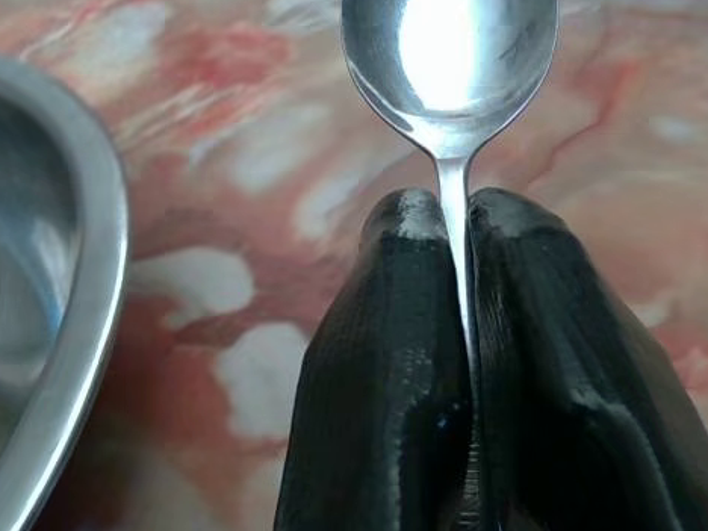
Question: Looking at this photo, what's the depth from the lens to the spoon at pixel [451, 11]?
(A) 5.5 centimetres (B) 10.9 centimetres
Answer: (B)

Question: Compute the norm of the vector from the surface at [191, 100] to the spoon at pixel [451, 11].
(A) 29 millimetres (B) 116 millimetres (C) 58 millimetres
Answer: (B)

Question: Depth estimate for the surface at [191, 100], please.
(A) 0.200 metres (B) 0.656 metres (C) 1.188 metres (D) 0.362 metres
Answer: (A)

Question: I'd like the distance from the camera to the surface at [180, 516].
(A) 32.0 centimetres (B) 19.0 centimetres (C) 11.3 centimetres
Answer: (C)

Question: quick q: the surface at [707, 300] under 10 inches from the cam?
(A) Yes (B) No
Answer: (A)

